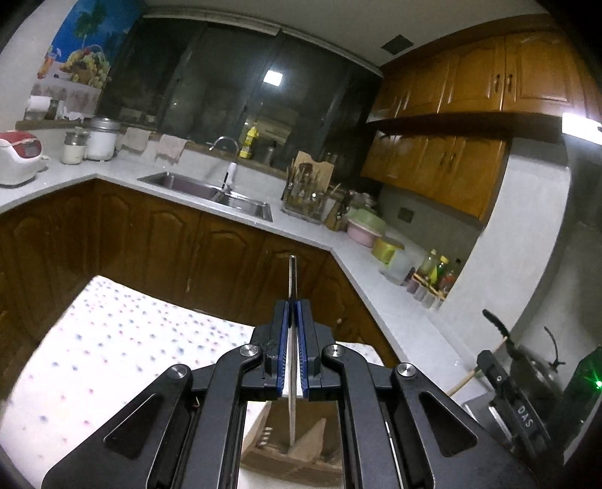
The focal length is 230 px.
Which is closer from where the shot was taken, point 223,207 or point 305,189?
point 223,207

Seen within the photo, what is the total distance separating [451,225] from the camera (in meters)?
1.094

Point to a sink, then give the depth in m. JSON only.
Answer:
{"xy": [211, 190], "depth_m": 1.432}

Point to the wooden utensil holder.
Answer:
(301, 448)

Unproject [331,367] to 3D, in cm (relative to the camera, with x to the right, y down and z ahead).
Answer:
(1.4, 4.2, 7.2)

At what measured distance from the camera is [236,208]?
1.260 m

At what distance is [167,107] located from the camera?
142.9 centimetres

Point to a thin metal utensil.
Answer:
(292,278)

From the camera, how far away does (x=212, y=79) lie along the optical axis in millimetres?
1407

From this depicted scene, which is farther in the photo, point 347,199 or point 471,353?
point 347,199

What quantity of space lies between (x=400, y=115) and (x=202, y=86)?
1469 millimetres

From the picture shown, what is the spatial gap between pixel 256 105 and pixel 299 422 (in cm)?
187.5

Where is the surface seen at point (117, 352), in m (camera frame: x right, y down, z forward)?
(-0.307, 0.187, 0.297)

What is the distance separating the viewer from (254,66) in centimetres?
141.5

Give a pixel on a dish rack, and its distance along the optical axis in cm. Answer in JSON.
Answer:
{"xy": [309, 196], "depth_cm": 148.6}

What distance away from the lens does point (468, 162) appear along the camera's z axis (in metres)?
0.743

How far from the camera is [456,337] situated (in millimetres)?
663

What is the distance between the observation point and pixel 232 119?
5.085 feet

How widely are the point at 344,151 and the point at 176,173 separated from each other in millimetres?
1317

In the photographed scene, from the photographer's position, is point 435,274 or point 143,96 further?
point 143,96

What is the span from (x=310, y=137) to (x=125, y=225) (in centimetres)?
145.1

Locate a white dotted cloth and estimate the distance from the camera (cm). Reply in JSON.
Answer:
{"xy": [105, 346], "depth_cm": 29.1}
